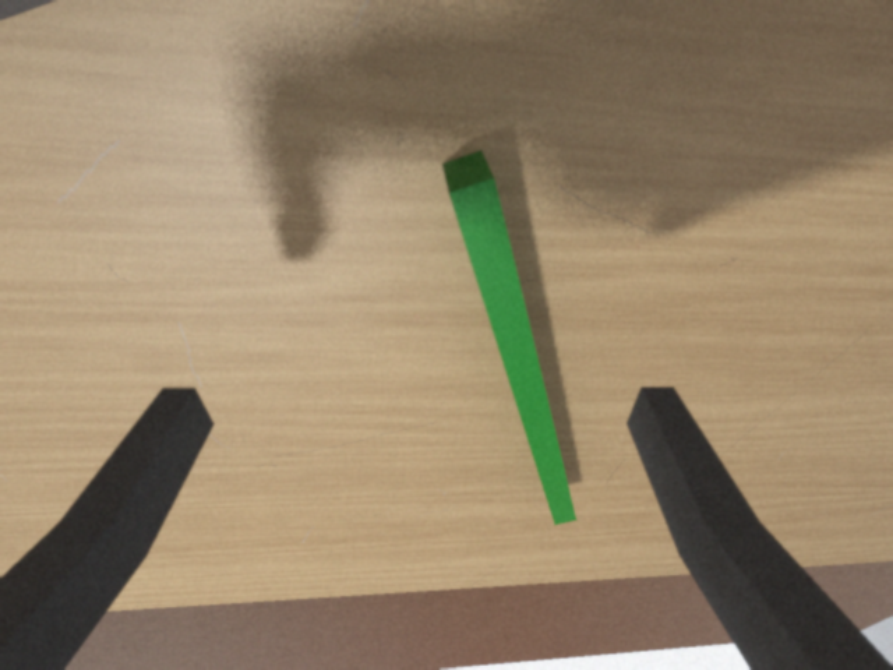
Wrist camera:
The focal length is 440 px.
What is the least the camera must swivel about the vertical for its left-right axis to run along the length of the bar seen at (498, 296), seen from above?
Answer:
73°
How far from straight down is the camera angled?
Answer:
41°
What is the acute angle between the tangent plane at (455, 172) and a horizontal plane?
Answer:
90°
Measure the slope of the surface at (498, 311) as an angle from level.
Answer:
0°
